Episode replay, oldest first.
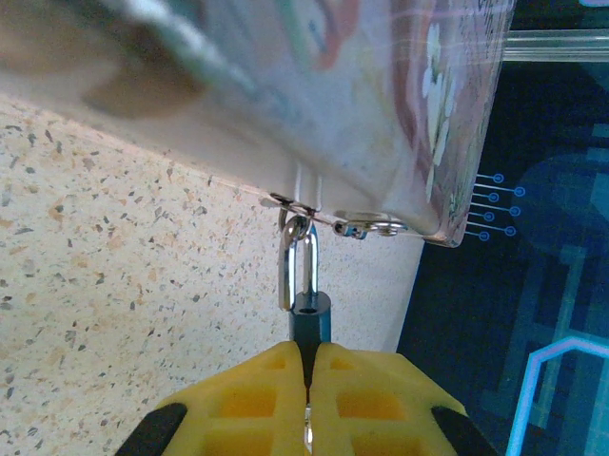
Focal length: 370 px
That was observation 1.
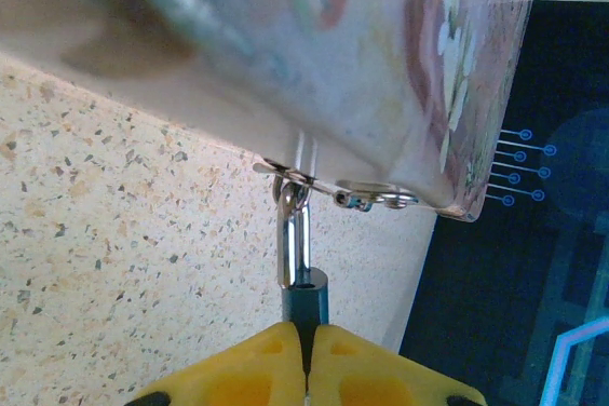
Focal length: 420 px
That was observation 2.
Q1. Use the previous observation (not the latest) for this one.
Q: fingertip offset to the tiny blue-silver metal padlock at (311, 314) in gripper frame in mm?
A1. Right: 0 millimeters, then up: 13 millimeters, then forward: 3 millimeters

